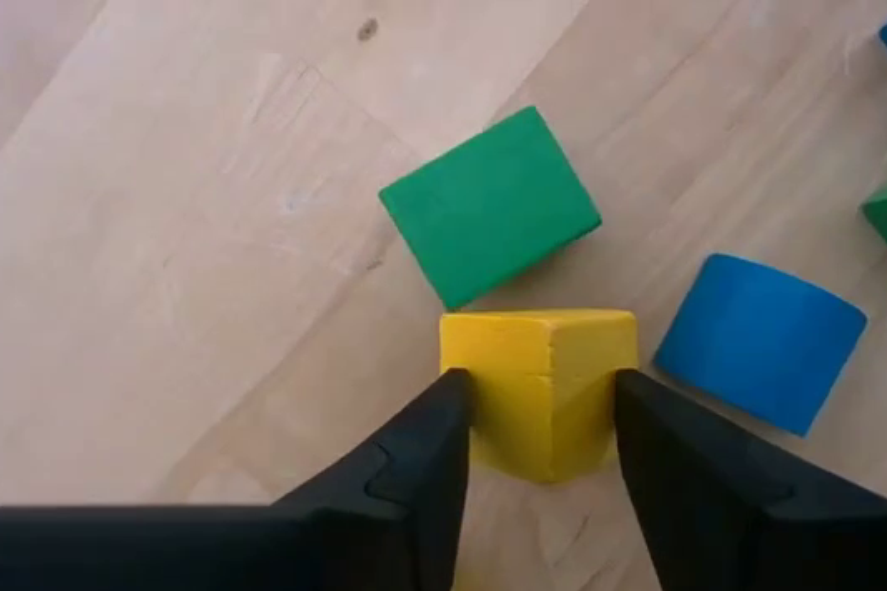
### how wide the green cube @ 491,207 is?
[A] 3.5 centimeters [B] 7.7 centimeters
[A] 3.5 centimeters

### Depth to the green cube @ 491,207, please.
[A] 10.6 centimeters [B] 7.6 centimeters [C] 14.9 centimeters
[A] 10.6 centimeters

### What is the distance between the camera and the yellow cube @ 543,357?
[A] 15.6 centimeters [B] 9.2 centimeters
[B] 9.2 centimeters

### how far away is the yellow cube @ 543,357 from the green cube @ 491,207
[A] 0.3 centimeters [B] 3.3 centimeters [C] 1.5 centimeters [D] 0.7 centimeters
[B] 3.3 centimeters

